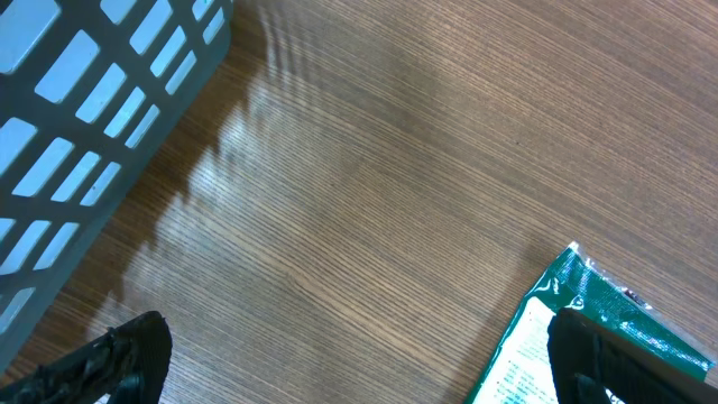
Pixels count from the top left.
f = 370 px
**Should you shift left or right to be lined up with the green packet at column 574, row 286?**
right

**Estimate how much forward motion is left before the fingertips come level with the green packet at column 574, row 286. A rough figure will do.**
13cm

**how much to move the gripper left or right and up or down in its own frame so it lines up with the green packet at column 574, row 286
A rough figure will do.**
right 15cm, then down 9cm

